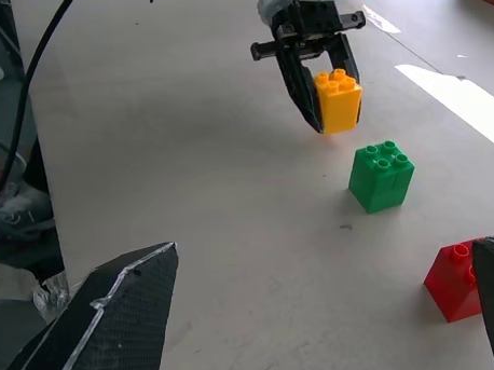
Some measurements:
Q: Could you figure out which of the green cube @ (x=381, y=169) and the red cube @ (x=451, y=279) is farther away?
A: the green cube
Q: Estimate the green cube @ (x=381, y=169)'s real width, not how big it looks in the image. A rough figure will do.
A: 49 mm
